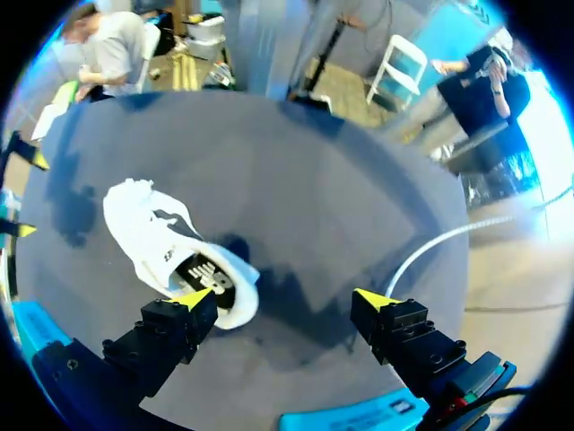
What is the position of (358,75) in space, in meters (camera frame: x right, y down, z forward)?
(0.857, -1.698, 1.637)

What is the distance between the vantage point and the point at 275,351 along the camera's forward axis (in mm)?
256

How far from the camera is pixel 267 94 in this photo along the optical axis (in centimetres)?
63.4

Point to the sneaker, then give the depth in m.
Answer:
[171, 255], 0.166 m

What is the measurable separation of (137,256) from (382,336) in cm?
23.1

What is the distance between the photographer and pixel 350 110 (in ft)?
4.727

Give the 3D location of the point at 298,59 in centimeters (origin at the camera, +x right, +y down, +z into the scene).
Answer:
(4.6, -58.6, 50.9)

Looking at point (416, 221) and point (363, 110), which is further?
point (363, 110)

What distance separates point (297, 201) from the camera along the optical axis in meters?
0.316

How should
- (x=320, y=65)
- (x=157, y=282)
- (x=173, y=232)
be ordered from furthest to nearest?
(x=320, y=65) → (x=173, y=232) → (x=157, y=282)

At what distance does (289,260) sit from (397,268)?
0.232 metres

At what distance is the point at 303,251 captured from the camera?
11.85 inches

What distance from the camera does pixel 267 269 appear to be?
284mm

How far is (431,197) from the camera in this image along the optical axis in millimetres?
402

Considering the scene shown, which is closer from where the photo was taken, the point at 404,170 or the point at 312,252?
the point at 312,252

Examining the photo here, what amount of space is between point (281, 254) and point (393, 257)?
230mm

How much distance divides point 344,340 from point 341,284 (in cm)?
11.1

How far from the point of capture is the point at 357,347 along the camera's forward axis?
0.924ft
